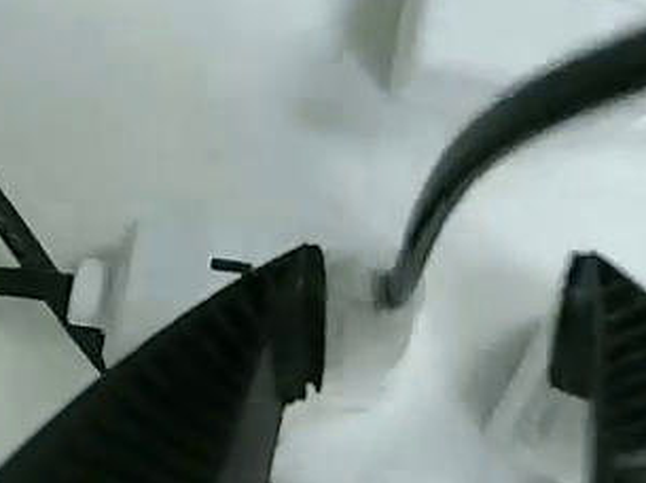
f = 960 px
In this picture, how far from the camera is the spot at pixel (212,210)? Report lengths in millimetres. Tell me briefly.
Close to 191mm.
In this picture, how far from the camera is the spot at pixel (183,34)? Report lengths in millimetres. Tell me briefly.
Close to 193mm.
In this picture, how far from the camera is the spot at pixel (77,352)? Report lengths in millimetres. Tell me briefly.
Close to 187mm.
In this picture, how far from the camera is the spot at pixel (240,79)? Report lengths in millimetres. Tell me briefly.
Close to 193mm.
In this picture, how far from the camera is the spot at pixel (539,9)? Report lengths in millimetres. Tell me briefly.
Close to 171mm.
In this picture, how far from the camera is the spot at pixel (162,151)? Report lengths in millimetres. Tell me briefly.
Close to 191mm.
